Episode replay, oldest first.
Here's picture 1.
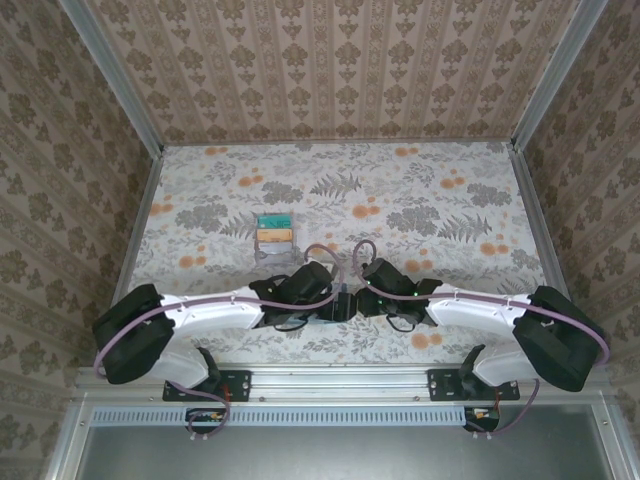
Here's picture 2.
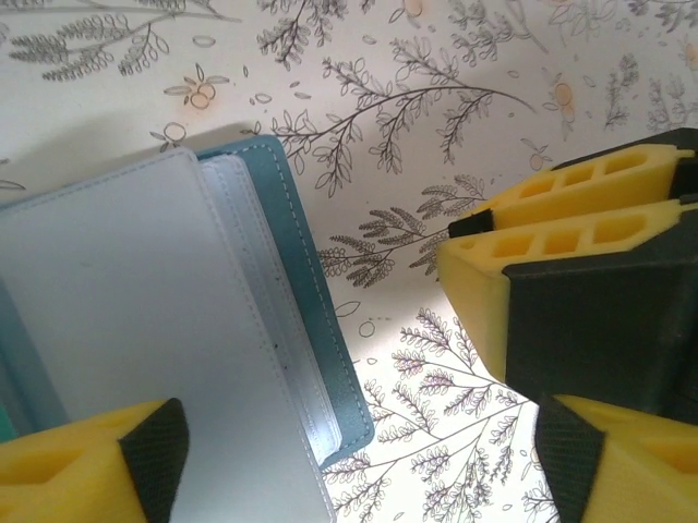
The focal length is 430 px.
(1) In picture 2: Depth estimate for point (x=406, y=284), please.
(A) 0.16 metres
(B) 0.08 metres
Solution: (A)
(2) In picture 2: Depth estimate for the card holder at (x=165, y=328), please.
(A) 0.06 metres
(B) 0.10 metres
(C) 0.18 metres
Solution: (B)
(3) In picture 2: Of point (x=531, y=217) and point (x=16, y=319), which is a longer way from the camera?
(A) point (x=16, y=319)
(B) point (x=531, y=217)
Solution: (B)
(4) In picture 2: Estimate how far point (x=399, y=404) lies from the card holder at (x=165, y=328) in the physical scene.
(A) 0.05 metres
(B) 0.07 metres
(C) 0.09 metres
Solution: (C)
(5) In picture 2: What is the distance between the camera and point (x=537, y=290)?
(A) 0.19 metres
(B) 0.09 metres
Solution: (B)
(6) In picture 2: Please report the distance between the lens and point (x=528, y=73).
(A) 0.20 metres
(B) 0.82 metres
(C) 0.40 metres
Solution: (A)
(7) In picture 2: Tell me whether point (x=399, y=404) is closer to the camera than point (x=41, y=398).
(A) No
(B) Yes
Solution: (A)
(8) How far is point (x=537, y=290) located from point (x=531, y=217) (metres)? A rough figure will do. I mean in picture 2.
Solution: 0.04 metres
